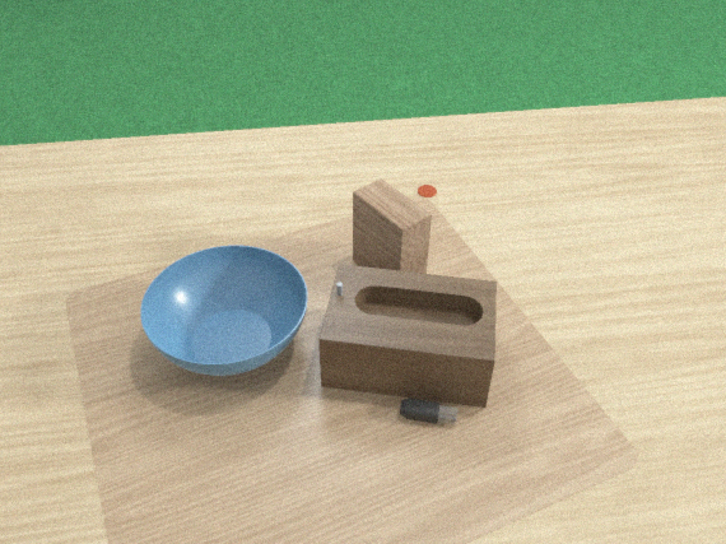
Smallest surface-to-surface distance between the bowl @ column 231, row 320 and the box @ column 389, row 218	3 inches
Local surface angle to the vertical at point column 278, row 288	37 degrees
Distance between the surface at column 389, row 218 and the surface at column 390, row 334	5 inches
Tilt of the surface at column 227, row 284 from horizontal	48 degrees
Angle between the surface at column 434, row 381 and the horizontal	90 degrees
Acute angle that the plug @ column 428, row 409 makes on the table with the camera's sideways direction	11 degrees
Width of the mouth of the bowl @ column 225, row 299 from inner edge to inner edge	5 inches
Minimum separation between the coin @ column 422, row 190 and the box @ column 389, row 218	4 inches
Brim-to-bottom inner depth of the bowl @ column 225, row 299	2 inches
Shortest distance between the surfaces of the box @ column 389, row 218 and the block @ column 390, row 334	1 inch
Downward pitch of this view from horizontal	44 degrees
